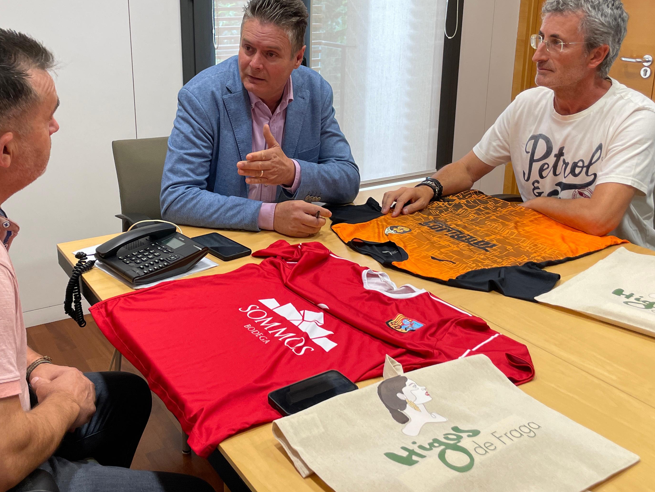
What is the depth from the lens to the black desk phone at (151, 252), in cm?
164.0
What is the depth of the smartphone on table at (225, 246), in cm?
173.4
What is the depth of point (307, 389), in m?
1.059
